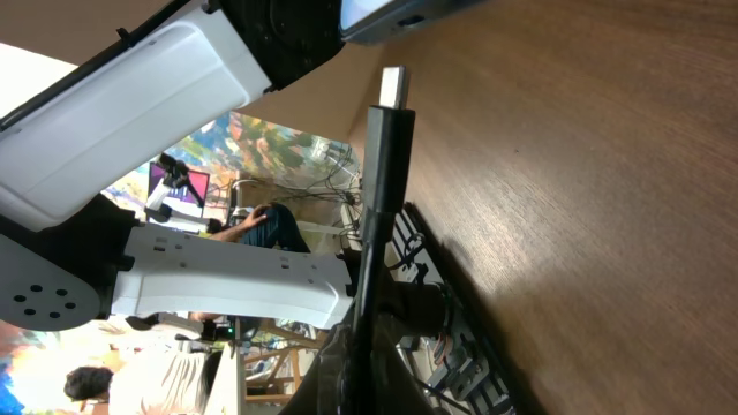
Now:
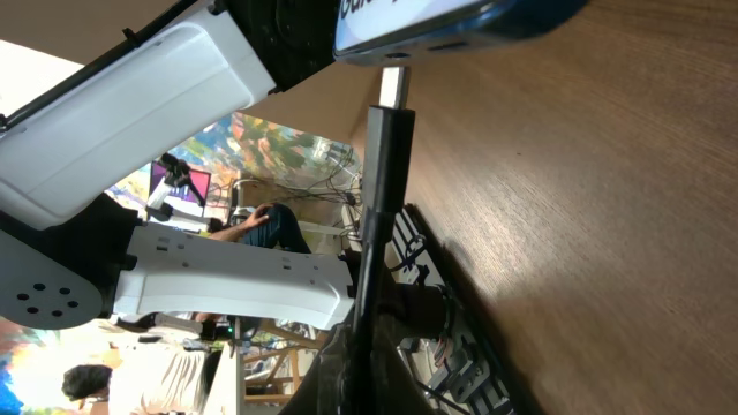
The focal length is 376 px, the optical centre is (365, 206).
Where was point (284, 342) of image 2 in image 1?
[284, 342]
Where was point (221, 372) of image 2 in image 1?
[222, 373]
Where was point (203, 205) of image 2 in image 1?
[202, 206]
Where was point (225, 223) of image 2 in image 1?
[224, 223]
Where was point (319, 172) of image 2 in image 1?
[318, 172]
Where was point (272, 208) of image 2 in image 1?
[270, 207]
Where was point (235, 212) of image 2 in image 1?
[234, 213]
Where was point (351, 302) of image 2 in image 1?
[349, 301]
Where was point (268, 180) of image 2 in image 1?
[267, 180]
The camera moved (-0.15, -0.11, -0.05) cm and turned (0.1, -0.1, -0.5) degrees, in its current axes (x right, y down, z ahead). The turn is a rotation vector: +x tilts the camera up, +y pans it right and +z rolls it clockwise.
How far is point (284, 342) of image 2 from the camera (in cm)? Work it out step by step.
Same point in image 1: (284, 342)
Lens distortion: small
Without the rotation = (284, 342) rotated by (-0.1, 0.1, 0.5) degrees = (283, 342)
Parallax in x = 283 - 284 = -1 px, too small to triangulate
Depth by eye ≈ 261.5 cm
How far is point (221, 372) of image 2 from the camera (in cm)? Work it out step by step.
Same point in image 1: (222, 373)
Lens distortion: small
Without the rotation = (222, 373) rotated by (-0.1, 0.1, 0.5) degrees = (221, 372)
Parallax in x = 221 - 221 = 0 px, too small to triangulate
Depth by eye ≈ 179.0 cm
